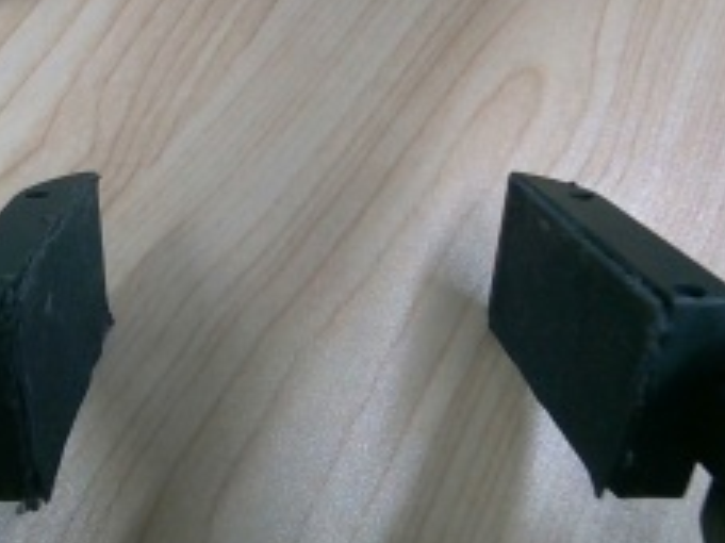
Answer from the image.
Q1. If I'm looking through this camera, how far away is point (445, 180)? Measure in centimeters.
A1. 12.2 cm

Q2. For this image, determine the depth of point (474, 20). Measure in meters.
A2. 0.137 m

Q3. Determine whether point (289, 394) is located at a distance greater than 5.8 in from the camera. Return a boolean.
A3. false

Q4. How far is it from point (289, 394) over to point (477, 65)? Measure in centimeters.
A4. 7.2 cm

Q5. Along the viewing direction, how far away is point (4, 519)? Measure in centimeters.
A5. 8.9 cm

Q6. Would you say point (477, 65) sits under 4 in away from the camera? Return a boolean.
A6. false

